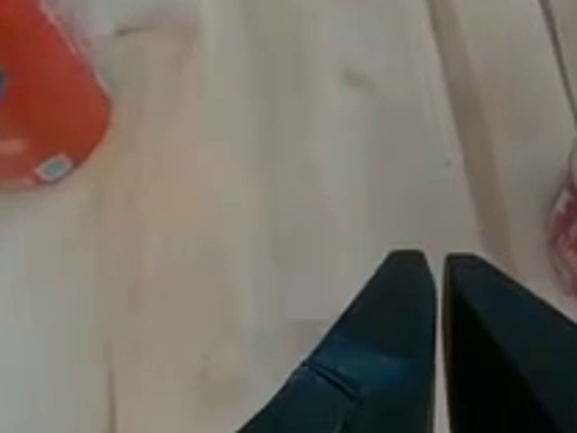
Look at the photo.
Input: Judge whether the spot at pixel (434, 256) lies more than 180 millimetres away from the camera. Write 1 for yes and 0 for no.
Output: 1
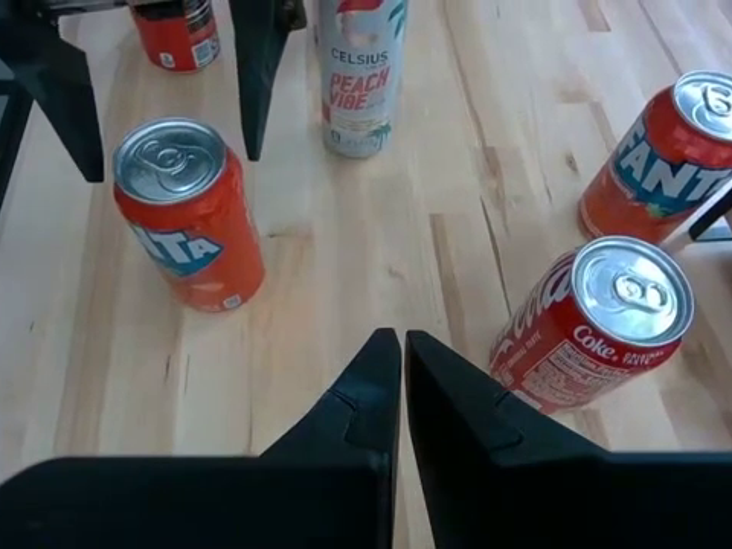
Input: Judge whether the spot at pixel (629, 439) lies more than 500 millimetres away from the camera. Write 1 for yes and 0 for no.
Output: 0
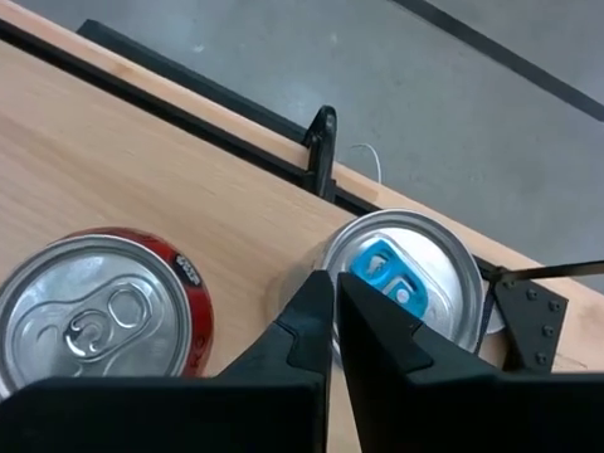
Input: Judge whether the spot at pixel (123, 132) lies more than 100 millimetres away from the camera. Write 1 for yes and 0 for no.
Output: 1
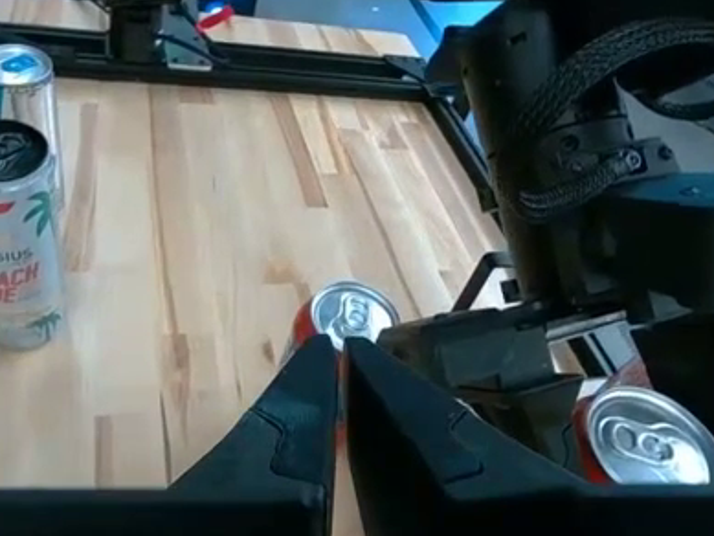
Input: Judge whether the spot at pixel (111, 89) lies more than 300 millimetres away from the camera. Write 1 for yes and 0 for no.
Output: 1
